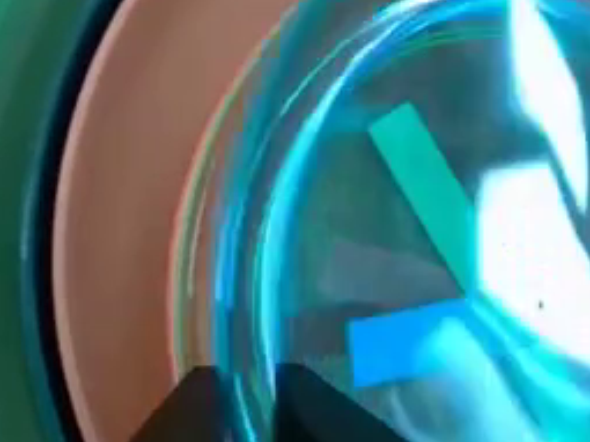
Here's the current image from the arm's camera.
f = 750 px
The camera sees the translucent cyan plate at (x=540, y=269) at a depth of 16.5 cm.
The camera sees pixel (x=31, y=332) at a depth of 12.0 cm.
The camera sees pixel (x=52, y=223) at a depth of 12.3 cm.
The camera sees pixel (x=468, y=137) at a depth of 16.1 cm.
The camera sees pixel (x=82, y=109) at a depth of 12.7 cm.
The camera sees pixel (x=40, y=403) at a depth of 12.0 cm.
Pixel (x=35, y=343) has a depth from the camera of 12.0 cm.
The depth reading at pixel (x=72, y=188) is 12.5 cm.
